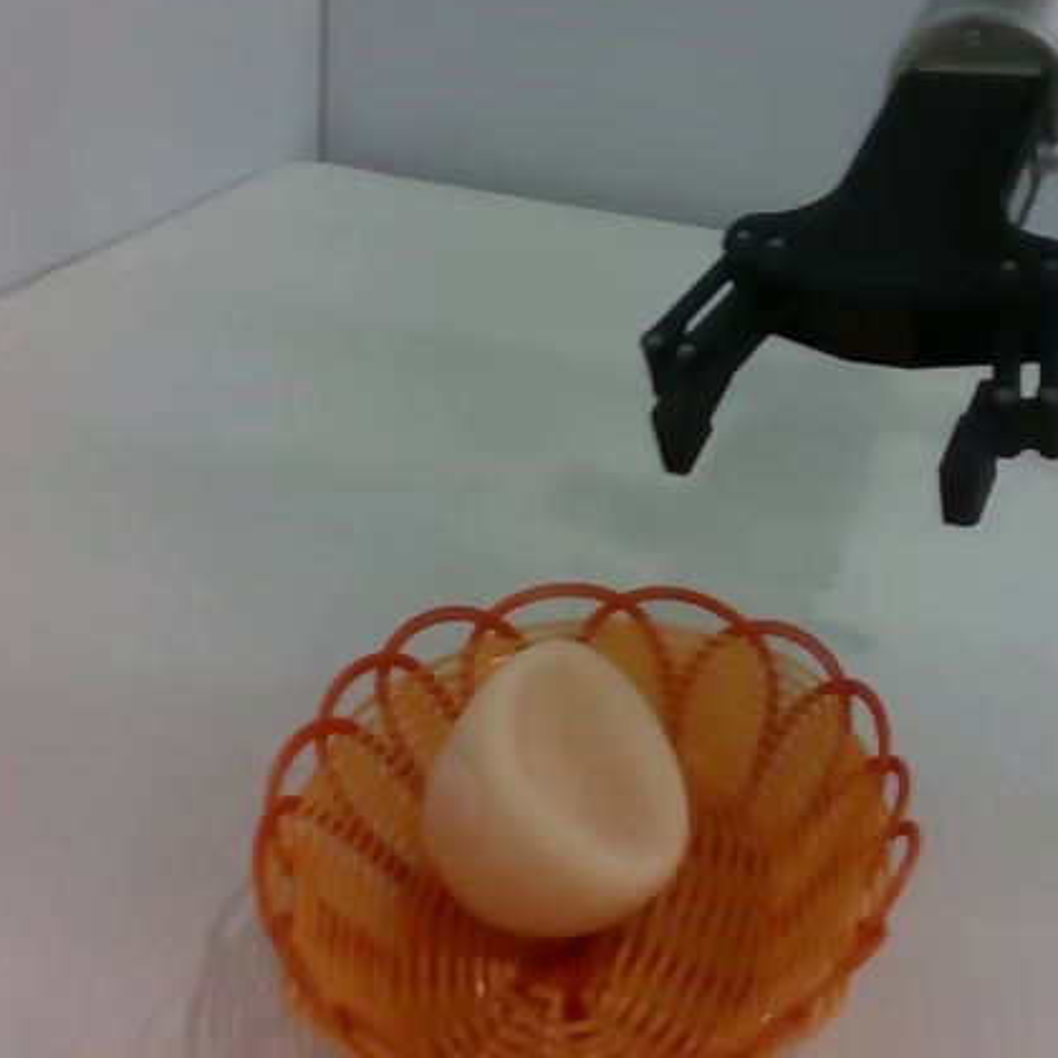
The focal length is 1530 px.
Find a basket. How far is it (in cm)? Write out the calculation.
Pixel: (743, 955)
Endpoints: (263, 820), (905, 820)
Apparent span = 905 - 263 = 642 px
Actual span ~ 15.2 cm
Distance = focal length * actual span / apparent span = 1530 * 15.2 / 642 = 36.2 cm
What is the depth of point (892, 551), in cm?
59.9
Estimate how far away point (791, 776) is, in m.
0.405
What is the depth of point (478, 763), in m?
0.369
